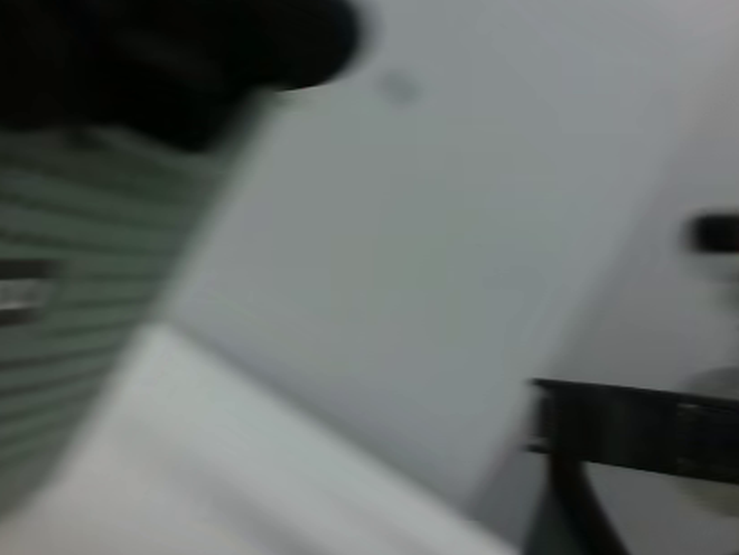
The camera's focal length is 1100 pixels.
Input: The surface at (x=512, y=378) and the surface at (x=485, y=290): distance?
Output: Approximately 6.8 centimetres.
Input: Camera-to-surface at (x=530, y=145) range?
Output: Approximately 81.8 centimetres.
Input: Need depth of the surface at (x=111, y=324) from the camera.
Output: Approximately 37.8 centimetres.
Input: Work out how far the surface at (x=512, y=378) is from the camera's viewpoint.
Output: Approximately 82.0 centimetres.
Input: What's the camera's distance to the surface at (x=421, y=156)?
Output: Approximately 82.1 centimetres.
